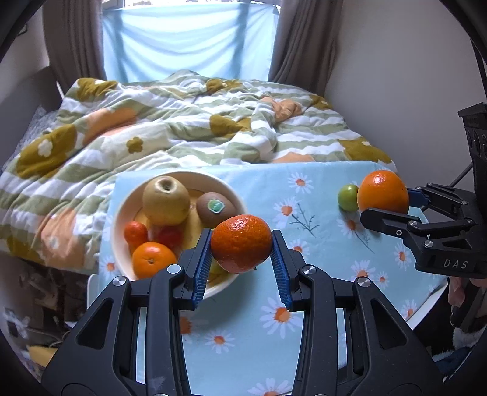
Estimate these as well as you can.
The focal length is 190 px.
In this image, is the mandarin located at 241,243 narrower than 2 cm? No.
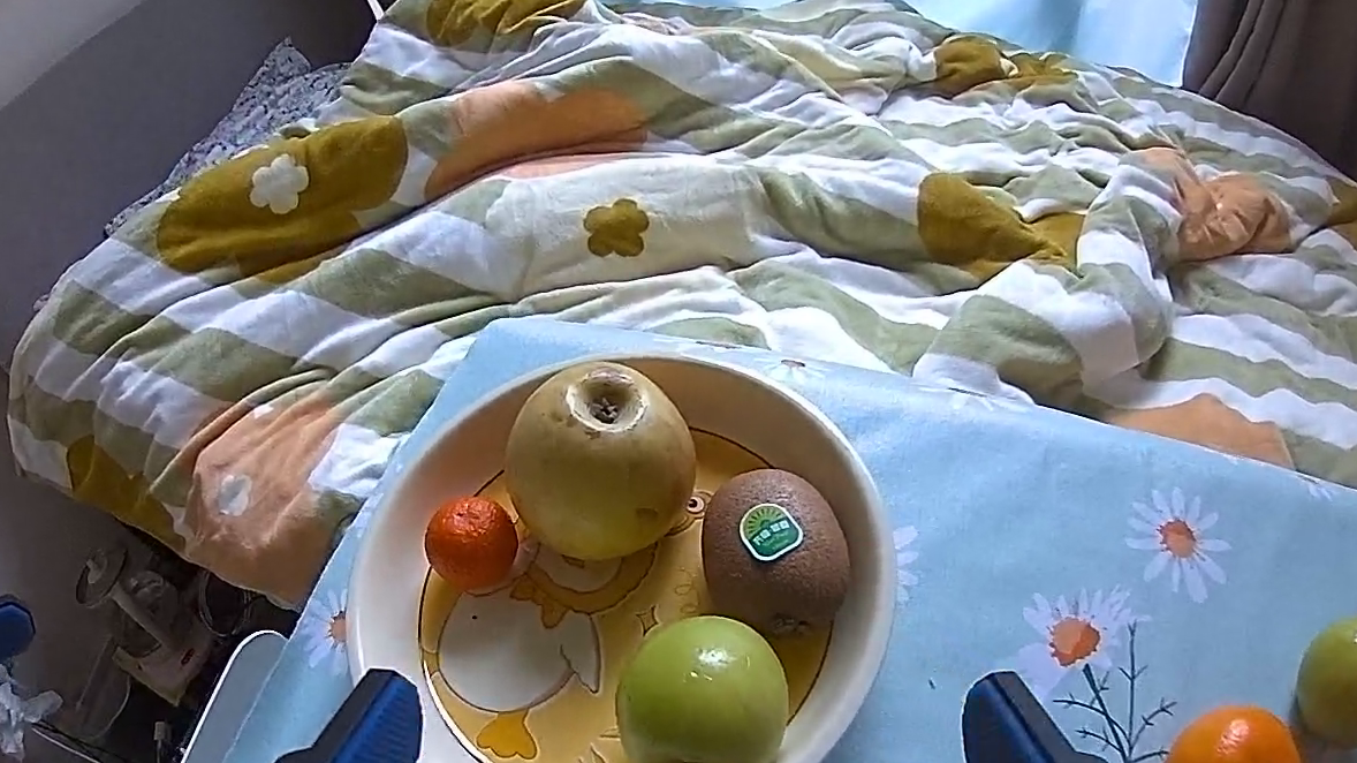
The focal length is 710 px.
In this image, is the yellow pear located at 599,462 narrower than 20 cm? Yes.
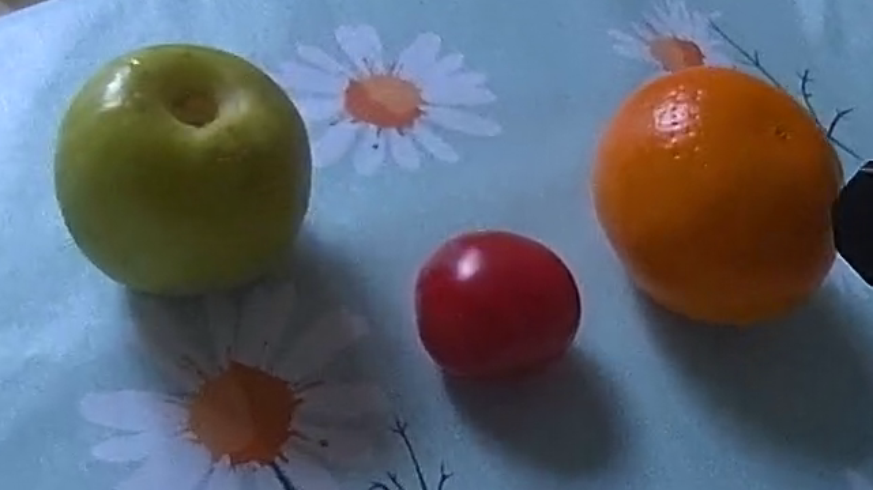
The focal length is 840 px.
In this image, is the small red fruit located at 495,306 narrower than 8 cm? Yes.
